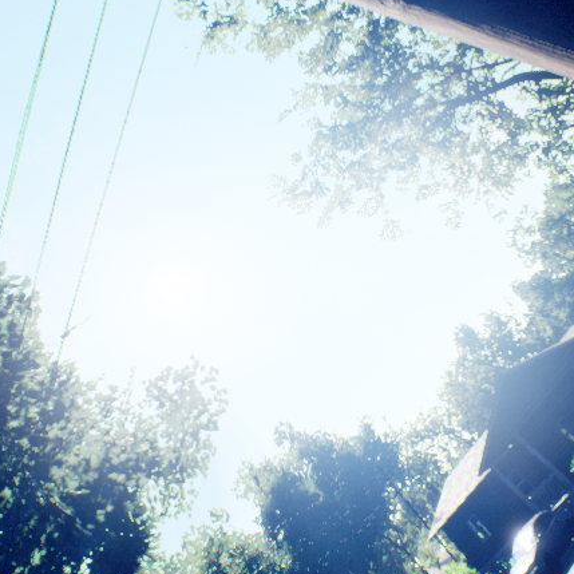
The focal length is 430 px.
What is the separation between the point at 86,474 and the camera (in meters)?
13.6

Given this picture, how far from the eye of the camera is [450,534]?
31.0m

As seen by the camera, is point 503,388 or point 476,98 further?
point 503,388

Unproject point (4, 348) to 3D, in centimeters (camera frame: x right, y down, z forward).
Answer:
(-746, 160, 1214)

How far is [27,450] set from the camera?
12380 millimetres

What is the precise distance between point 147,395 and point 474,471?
76.6ft

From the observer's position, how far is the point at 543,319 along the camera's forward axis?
7300 cm

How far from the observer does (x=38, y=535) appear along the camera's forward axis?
41.0 feet

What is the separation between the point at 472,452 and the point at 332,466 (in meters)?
51.0

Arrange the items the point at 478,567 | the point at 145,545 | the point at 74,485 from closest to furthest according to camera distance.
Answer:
the point at 74,485 < the point at 145,545 < the point at 478,567

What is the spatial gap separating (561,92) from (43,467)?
69.0 ft

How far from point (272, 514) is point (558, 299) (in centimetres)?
6186

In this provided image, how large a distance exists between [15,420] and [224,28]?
14.0 m

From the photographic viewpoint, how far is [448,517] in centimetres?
2965

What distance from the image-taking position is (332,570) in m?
76.0

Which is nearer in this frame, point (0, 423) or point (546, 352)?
point (0, 423)

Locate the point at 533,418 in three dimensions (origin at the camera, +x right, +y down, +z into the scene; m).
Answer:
(14.77, 7.76, 24.73)

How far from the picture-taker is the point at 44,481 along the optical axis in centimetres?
1289

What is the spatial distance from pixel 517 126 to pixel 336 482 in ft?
239

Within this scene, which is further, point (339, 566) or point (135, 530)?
point (339, 566)

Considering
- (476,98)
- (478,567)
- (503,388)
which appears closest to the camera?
(476,98)

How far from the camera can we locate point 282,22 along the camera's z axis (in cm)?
1644

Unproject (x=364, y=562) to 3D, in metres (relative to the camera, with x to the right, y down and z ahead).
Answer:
(13.60, 46.55, 73.62)
